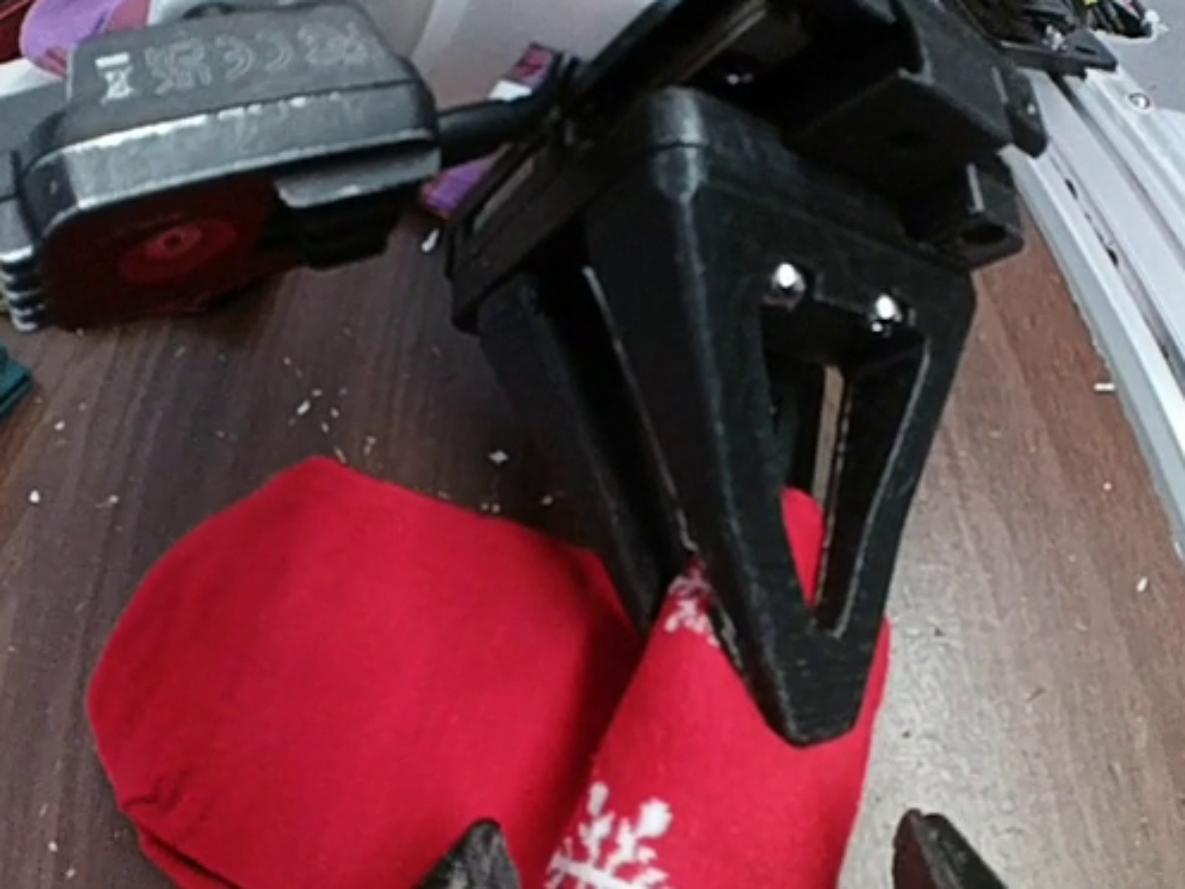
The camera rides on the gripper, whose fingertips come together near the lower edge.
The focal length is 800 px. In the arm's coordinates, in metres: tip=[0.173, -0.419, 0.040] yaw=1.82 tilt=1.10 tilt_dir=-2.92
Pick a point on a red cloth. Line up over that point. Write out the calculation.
Red cloth: pixel (361, 670)
Where the gripper would land: (706, 854)
Error right in the image ≈ -0.059 m
Error up in the image ≈ 0.032 m
Image right, in the arm's axes = (cos(yaw), sin(yaw)) = (cos(1.82), sin(1.82)) = (-0.247, 0.969)
Image up, in the arm's axes = (-sin(yaw), cos(yaw)) = (-0.969, -0.247)
Move = error right × image right + error up × image up = -0.059 × (-0.247, 0.969) + 0.032 × (-0.969, -0.247) = (-0.016, -0.065) m
Goal = tip + move = (0.173, -0.419) + (-0.016, -0.065) = (0.157, -0.484) m
Distance to move = √((-0.016)² + (-0.065)²) = 0.067 m
Lined up before the move (within 0.02 m)? 0.067 ≥ 0.02, so no
